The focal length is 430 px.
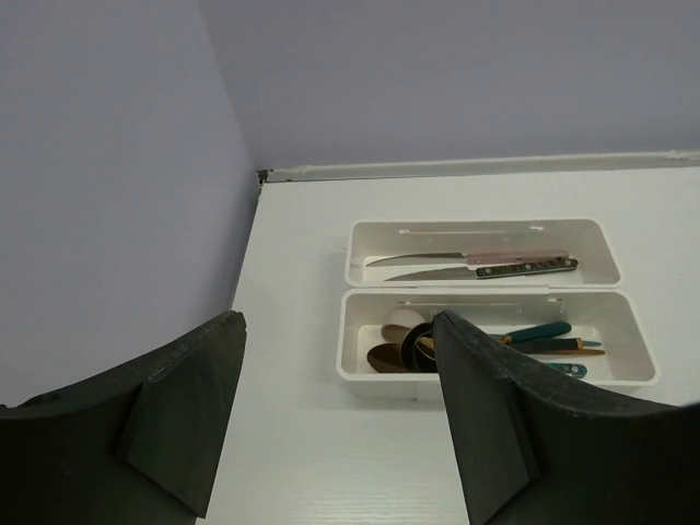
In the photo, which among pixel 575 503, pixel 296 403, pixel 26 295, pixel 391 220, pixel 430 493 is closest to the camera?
pixel 575 503

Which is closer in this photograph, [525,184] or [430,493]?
[430,493]

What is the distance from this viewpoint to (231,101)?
59.2cm

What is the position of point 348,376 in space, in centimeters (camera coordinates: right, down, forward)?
(-0.4, 9.4, 37.3)

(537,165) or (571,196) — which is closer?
(571,196)

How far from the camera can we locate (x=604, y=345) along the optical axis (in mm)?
425

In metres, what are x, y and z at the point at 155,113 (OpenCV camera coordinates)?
(-0.190, -0.150, 0.409)

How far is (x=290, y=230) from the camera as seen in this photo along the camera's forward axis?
1.897 feet

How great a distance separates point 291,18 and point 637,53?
427mm

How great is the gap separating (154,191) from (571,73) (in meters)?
0.525

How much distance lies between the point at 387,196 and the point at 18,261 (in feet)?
1.432

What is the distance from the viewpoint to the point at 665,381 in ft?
1.321

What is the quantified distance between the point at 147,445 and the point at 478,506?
0.075m

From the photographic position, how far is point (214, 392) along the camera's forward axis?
0.392ft

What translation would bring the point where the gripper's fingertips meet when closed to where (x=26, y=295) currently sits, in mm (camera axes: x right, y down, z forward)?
(-200, 1, 118)

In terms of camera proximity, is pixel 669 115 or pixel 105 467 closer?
pixel 105 467

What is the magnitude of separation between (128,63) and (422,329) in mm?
349

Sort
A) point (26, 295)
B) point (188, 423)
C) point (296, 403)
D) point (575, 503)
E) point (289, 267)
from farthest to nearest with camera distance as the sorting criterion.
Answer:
1. point (289, 267)
2. point (296, 403)
3. point (26, 295)
4. point (188, 423)
5. point (575, 503)

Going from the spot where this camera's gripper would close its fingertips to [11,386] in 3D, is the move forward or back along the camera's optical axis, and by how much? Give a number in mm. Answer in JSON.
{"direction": "forward", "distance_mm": 108}

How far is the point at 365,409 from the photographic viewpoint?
415 mm

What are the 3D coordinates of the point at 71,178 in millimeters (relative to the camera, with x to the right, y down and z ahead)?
(-202, -64, 304)

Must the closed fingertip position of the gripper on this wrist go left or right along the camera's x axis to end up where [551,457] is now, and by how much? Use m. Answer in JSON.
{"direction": "right", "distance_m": 0.035}

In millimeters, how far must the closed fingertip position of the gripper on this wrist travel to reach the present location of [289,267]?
393

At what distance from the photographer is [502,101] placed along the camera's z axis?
581 millimetres

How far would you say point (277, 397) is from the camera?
16.94 inches

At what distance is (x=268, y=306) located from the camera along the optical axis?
50.1 cm

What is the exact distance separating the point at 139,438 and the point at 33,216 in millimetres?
264
